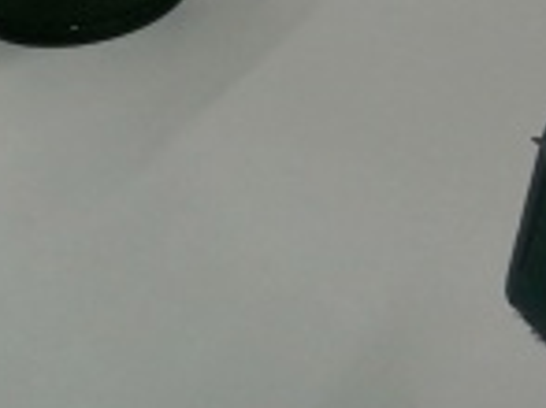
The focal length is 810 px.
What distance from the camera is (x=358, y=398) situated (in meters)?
0.16

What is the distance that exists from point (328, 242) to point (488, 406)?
50 millimetres

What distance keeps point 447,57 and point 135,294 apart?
0.13 metres

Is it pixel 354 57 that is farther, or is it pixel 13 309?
pixel 354 57

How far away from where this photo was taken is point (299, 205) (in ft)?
0.67

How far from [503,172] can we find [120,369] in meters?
0.11

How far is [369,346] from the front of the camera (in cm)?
17.2

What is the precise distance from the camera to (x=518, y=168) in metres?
0.21

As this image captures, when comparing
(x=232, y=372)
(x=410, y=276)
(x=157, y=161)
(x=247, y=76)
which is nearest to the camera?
(x=232, y=372)

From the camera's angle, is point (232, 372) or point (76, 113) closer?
point (232, 372)

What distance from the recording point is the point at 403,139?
0.734ft

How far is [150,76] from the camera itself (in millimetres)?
248

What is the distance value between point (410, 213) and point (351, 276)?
2.6cm

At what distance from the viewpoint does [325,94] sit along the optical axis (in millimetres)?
239

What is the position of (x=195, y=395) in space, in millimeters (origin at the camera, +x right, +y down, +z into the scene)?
(-16, 38, 161)

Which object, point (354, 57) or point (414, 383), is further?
point (354, 57)

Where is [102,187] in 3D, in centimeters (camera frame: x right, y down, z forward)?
(-4.5, -0.4, 20.8)

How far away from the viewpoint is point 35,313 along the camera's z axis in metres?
0.17

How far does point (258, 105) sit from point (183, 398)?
0.10m

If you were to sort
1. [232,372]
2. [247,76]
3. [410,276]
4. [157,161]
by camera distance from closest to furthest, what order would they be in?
[232,372], [410,276], [157,161], [247,76]

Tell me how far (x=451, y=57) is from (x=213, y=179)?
0.284 feet

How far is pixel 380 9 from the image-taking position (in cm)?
27.6

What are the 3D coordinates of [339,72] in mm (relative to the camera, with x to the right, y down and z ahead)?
(19, -39, 248)
